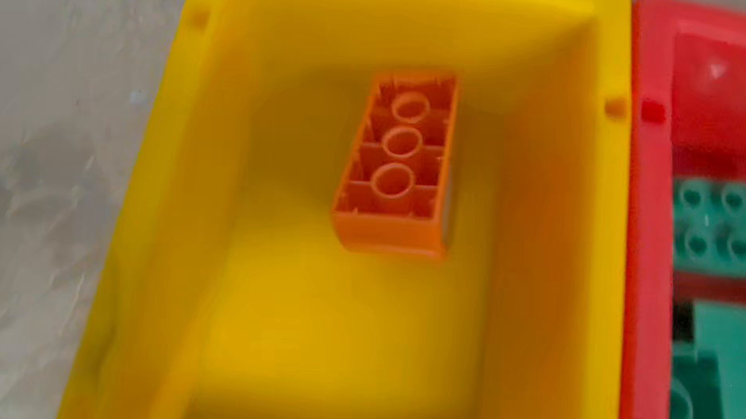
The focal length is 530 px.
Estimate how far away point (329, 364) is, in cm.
18.7
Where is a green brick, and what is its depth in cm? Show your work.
Pixel: (732, 240)
Endpoints: (730, 276), (737, 182)
Size in the image = √((737 − 730)² + (276 − 182)²) = 94 px
True size ≈ 3.2 cm
Depth = focal length × true size ÷ size in the image = 530 × 3.2 ÷ 94 = 18.0 cm
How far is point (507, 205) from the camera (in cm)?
19.5
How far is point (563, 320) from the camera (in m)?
0.135
